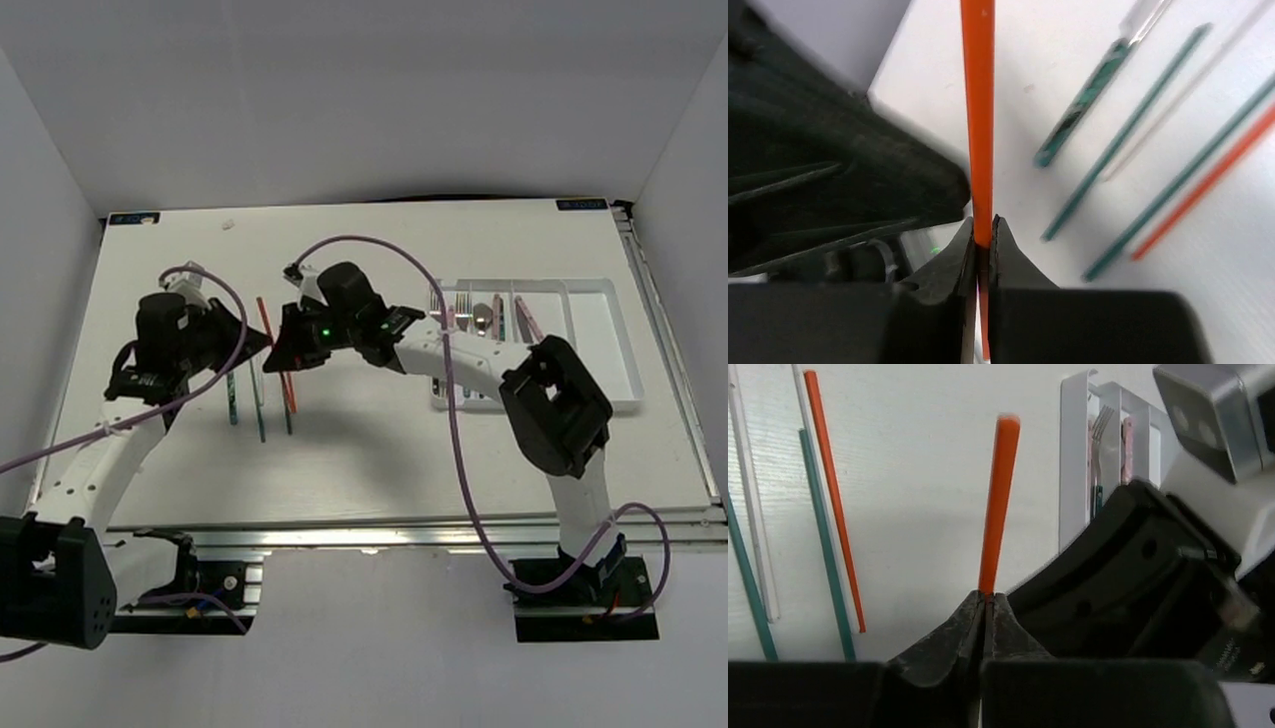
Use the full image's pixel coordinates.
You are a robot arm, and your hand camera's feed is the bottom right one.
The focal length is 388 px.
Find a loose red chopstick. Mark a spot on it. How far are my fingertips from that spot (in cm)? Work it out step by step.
Where the fingertips would meet: pixel (987, 601), depth ≈ 14.9 cm
Loose red chopstick: pixel (836, 505), depth ≈ 27.6 cm
Ahead = object depth − fingertip depth = 27.6 − 14.9 = 12.7 cm
Right of the fingertips ≈ -11.2 cm
Down from the fingertips ≈ -5.4 cm
Total distance = √(ahead² + right² + down²) = √(12.7² + (-11.2)² + (-5.4)²) = 17.8 cm
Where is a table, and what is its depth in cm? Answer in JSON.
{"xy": [939, 397], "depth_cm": 33.7}
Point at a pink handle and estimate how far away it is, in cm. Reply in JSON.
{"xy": [1126, 451], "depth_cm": 53.4}
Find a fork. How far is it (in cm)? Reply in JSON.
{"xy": [1102, 424], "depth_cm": 49.8}
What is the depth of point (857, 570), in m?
0.29
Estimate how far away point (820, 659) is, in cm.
26.9
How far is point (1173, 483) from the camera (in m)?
0.17
